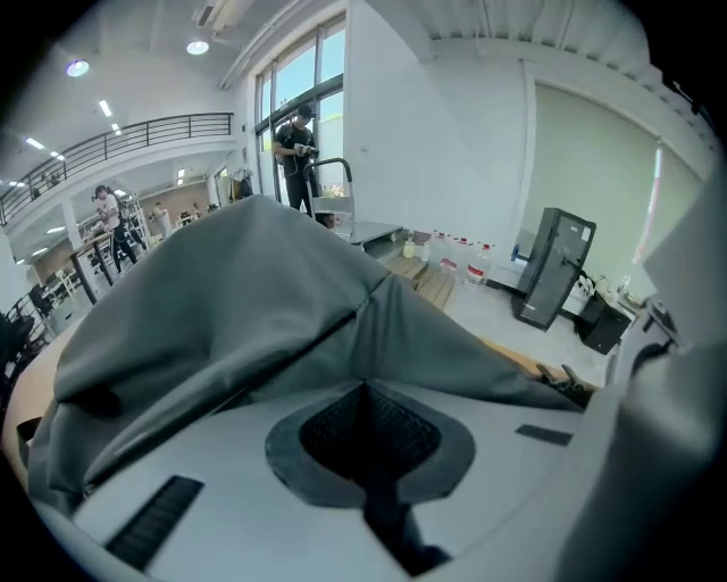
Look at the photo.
Please report the distance between the lens and pixel column 424, row 190. (Unit: feet) Use a full sentence.
Pixel column 424, row 190 has a depth from the camera of 6.1 ft.

Pixel column 283, row 193: how much farther than pixel column 453, row 258? (Unit: feet) Use a full sentence.
The additional distance from the camera to pixel column 283, row 193, beyond pixel column 453, row 258, is 6.2 ft.

What's the additional depth of pixel column 333, row 151 compared with pixel column 359, row 169? (Unit: feet) Use a full sentence.
The camera's distance to pixel column 333, row 151 is greater than its distance to pixel column 359, row 169 by 1.1 ft.

Give me the range from the camera to pixel column 375, row 200. (Unit: feet) Use a full sentence.
Pixel column 375, row 200 appears at a camera distance of 7.4 ft.

